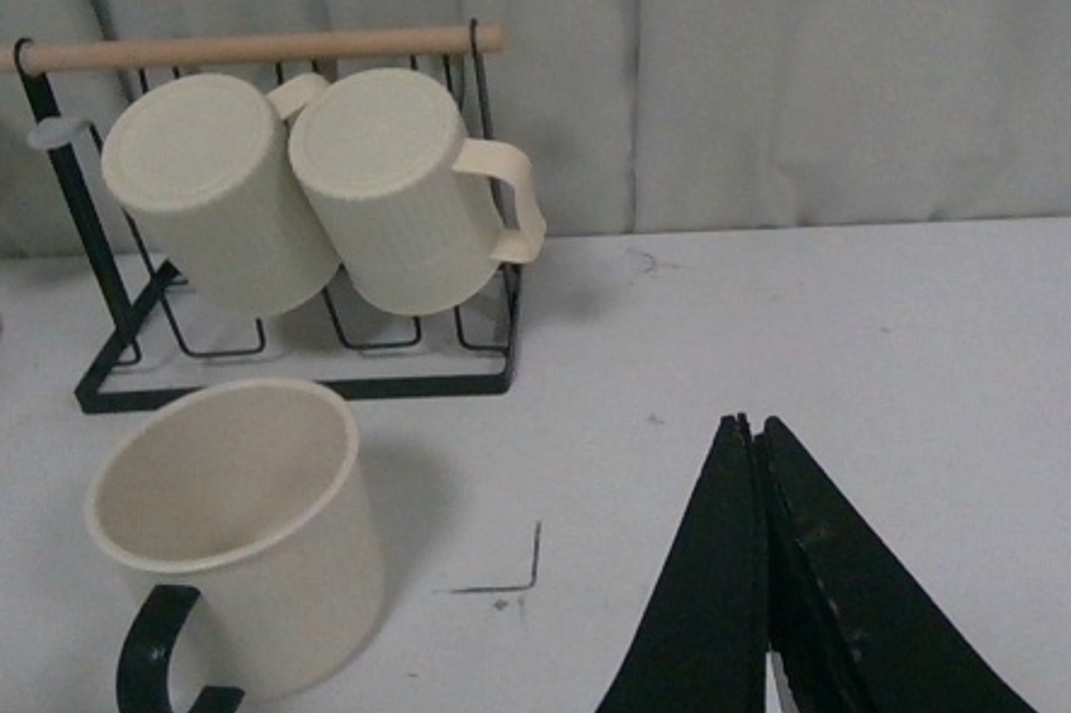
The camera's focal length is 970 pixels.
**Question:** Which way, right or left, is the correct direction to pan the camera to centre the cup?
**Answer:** Left.

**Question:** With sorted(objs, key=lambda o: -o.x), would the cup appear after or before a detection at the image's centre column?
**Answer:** After.

